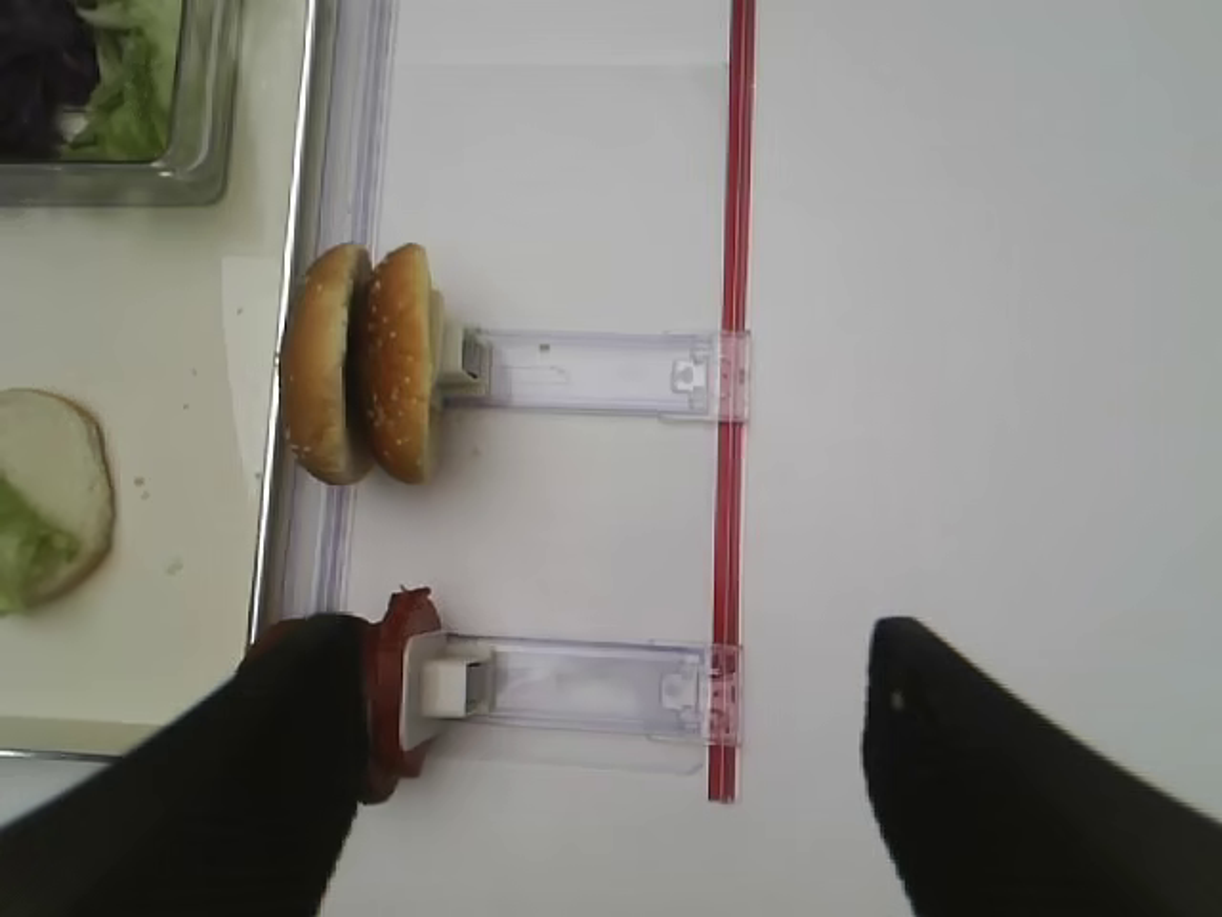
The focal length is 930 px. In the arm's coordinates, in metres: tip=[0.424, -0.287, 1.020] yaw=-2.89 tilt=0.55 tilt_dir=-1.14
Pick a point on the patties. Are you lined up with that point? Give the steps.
Patties: at (396, 661)
Where the gripper would land: (677, 618)
Error right in the image ~ -0.095 m
Error up in the image ~ -0.014 m
Image right, in the arm's axes = (cos(yaw), sin(yaw)) = (cos(-2.89), sin(-2.89)) = (-0.969, -0.249)
Image up, in the arm's axes = (-sin(yaw), cos(yaw)) = (0.249, -0.969)
Move = error right * image right + error up * image up = -0.095 * (-0.969, -0.249) + (-0.014) * (0.249, -0.969) = (0.089, 0.037) m
Goal = tip + move = (0.424, -0.287) + (0.089, 0.037) = (0.513, -0.250) m
Distance to move = sqrt(0.089**2 + 0.037**2) = 0.096 m
Lined up (within 0.02 m)? 0.096 >= 0.02, so no
